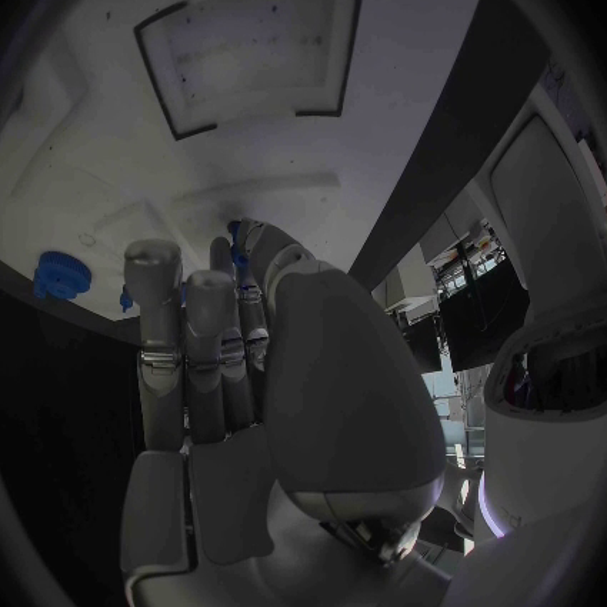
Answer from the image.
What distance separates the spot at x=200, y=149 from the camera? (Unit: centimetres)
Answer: I'd say 7.8 centimetres.
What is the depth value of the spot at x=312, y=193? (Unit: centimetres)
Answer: 11.6 centimetres or so.
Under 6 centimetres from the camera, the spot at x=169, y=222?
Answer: no
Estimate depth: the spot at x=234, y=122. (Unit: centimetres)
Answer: Maybe 5.8 centimetres.
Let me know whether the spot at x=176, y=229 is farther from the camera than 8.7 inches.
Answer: no
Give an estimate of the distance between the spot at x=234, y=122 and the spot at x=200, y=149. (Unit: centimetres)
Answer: Looks like 3.4 centimetres.
